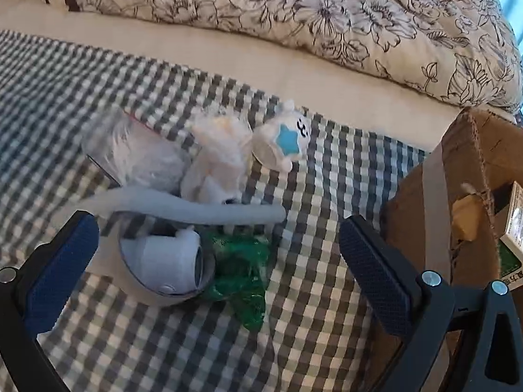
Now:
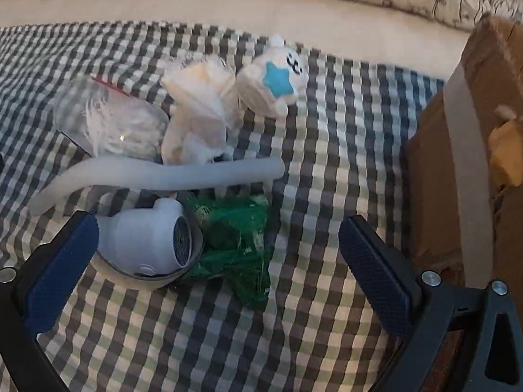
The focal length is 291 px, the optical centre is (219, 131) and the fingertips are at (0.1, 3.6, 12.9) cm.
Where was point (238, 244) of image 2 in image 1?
[248, 273]
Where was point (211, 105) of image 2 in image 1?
[232, 155]
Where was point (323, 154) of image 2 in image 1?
[317, 206]
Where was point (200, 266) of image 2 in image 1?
[215, 288]
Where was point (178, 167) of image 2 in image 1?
[198, 204]
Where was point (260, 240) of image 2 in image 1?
[263, 271]
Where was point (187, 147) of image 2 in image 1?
[206, 188]
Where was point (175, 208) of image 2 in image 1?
[196, 239]
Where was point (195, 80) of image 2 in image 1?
[221, 132]
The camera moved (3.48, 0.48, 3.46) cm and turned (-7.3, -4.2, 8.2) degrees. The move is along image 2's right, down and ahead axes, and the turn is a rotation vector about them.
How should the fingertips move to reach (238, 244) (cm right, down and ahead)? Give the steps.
Match in image 1: (248, 273)
Lens distortion: too large to triangulate
Estimated depth ≈ 15.9 cm
Right of the camera ≈ 1.1 cm
Down from the camera ≈ 6.5 cm
From the fingertips = (right, down, depth) - fingertips = (1.1, 6.5, 15.9) - (0.1, 3.6, 12.9) = (1.0, 2.9, 3.0) cm
Between the fingers? no
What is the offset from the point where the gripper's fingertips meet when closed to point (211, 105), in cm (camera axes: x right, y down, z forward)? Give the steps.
Match in image 1: (232, 155)
Lens distortion: small
Without the rotation = (232, 155) rotated by (7.3, 4.2, -8.2) degrees = (254, 114)
Disparity in x = 254 - 211 = 43 px
Pixels from centre = 254 - 219 = 35 px
Depth = (focal length * move right - pixels from centre * move ahead) / disparity = (291 * 3.48 - 35 * 3.46) / 43 = (1012.68 - 121.1) / 43 = 891.58 / 43 = 20.7 cm
Right of the camera = (x - centre x) * depth / focal length = (211 - 219) * 20.7 / 291 = -0.6 cm
Down from the camera = (y - centre y) * depth / focal length = (105 - 131) * 20.7 / 291 = -1.8 cm
From the fingertips = (right, down, depth) - fingertips = (-0.6, -1.8, 20.7) - (0.1, 3.6, 12.9) = (-0.7, -5.4, 7.8) cm
Between the fingers? no
